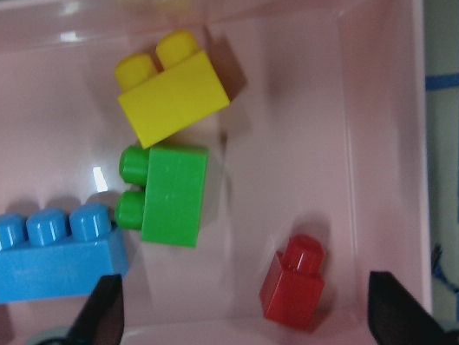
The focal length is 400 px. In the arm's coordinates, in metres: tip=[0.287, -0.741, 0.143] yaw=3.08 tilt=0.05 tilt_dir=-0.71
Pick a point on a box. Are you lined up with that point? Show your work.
Box: pixel (312, 41)
Where the gripper would land: (238, 203)
Gap right in the image: about 0.051 m
Gap up in the image: about 0.112 m
Image right, in the arm's axes = (cos(yaw), sin(yaw)) = (cos(3.08), sin(3.08)) = (-0.998, 0.062)
Image up, in the arm's axes = (-sin(yaw), cos(yaw)) = (-0.062, -0.998)
Move = gap right * image right + gap up * image up = 0.051 * (-0.998, 0.062) + 0.112 * (-0.062, -0.998) = (-0.058, -0.109) m
Goal = tip + move = (0.287, -0.741) + (-0.058, -0.109) = (0.229, -0.850) m
Length of the move = sqrt((-0.058)^2 + (-0.109)^2) = 0.123 m
Lined up (within 0.02 m)? 0.123 >= 0.02, so no
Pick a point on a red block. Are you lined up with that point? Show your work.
Red block: pixel (293, 284)
Where the gripper would land: (238, 203)
Gap right in the image: about 0.035 m
Gap up in the image: about -0.050 m
Image right, in the arm's axes = (cos(yaw), sin(yaw)) = (cos(3.08), sin(3.08)) = (-0.998, 0.062)
Image up, in the arm's axes = (-sin(yaw), cos(yaw)) = (-0.062, -0.998)
Move = gap right * image right + gap up * image up = 0.035 * (-0.998, 0.062) + (-0.050) * (-0.062, -0.998) = (-0.032, 0.052) m
Goal = tip + move = (0.287, -0.741) + (-0.032, 0.052) = (0.255, -0.689) m
Length of the move = sqrt((-0.032)^2 + 0.052^2) = 0.061 m
Lined up (within 0.02 m)? 0.061 >= 0.02, so no
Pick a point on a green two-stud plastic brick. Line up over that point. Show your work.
Green two-stud plastic brick: pixel (170, 171)
Where the gripper would land: (238, 203)
Gap right in the image: about -0.044 m
Gap up in the image: about 0.029 m
Image right, in the arm's axes = (cos(yaw), sin(yaw)) = (cos(3.08), sin(3.08)) = (-0.998, 0.062)
Image up, in the arm's axes = (-sin(yaw), cos(yaw)) = (-0.062, -0.998)
Move = gap right * image right + gap up * image up = -0.044 * (-0.998, 0.062) + 0.029 * (-0.062, -0.998) = (0.042, -0.032) m
Goal = tip + move = (0.287, -0.741) + (0.042, -0.032) = (0.329, -0.773) m
Length of the move = sqrt(0.042^2 + (-0.032)^2) = 0.053 m
Lined up before moving (within 0.02 m)? 0.053 >= 0.02, so no
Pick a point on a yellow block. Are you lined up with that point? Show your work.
Yellow block: pixel (168, 101)
Where the gripper would land: (238, 203)
Gap right in the image: about -0.043 m
Gap up in the image: about 0.075 m
Image right, in the arm's axes = (cos(yaw), sin(yaw)) = (cos(3.08), sin(3.08)) = (-0.998, 0.062)
Image up, in the arm's axes = (-sin(yaw), cos(yaw)) = (-0.062, -0.998)
Move = gap right * image right + gap up * image up = -0.043 * (-0.998, 0.062) + 0.075 * (-0.062, -0.998) = (0.038, -0.078) m
Goal = tip + move = (0.287, -0.741) + (0.038, -0.078) = (0.325, -0.819) m
Length of the move = sqrt(0.038^2 + (-0.078)^2) = 0.087 m
Lined up (within 0.02 m)? 0.087 >= 0.02, so no
